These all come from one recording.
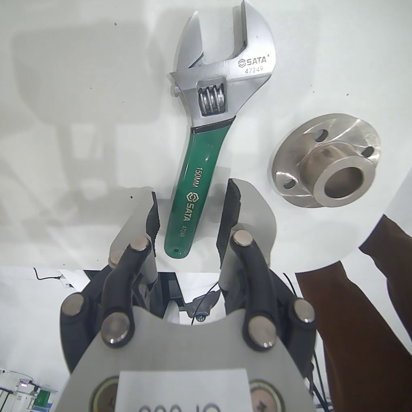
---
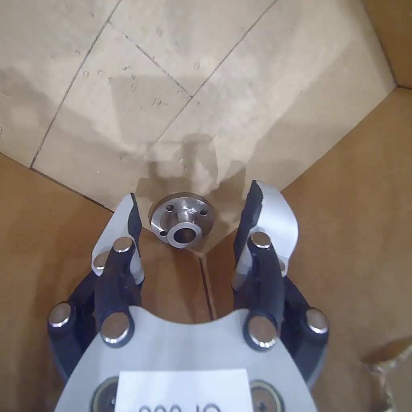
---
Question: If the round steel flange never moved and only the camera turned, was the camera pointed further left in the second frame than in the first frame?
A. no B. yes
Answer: A

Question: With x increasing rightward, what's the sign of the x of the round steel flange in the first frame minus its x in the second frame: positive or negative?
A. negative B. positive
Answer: B

